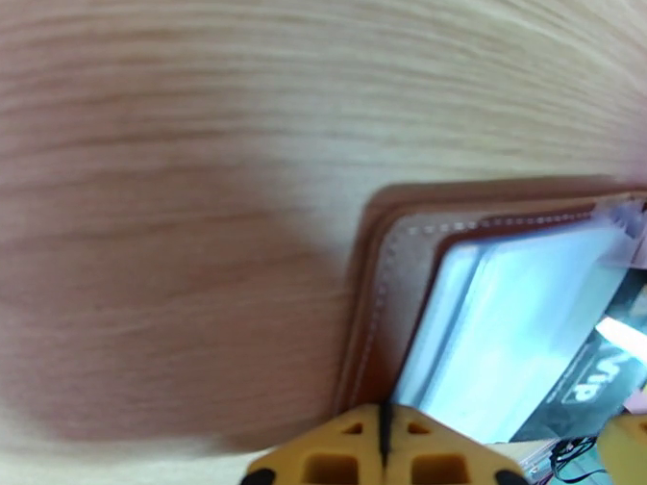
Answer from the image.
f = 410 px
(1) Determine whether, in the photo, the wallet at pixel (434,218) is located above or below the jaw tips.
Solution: Above.
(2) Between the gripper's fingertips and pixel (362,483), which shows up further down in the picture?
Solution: Pixel (362,483).
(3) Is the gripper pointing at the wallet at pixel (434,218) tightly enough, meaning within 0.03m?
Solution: No.
